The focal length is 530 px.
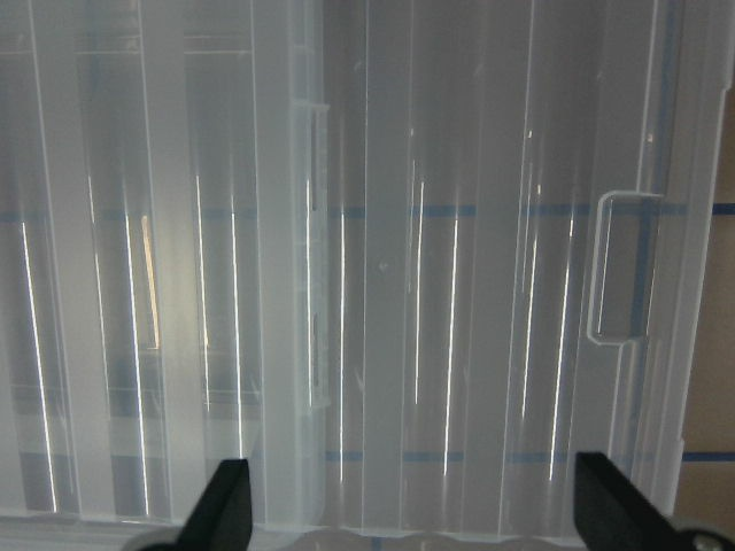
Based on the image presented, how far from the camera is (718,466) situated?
0.52 m

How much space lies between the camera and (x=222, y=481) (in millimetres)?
131

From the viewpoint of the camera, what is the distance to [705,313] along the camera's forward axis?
0.49m

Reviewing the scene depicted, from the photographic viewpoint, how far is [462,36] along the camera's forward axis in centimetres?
44.8

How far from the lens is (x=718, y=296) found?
0.49m

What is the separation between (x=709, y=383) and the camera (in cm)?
50.3

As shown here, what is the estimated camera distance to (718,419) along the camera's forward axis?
51.0cm

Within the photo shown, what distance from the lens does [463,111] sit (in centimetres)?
46.1

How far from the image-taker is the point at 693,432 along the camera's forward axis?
0.51 meters
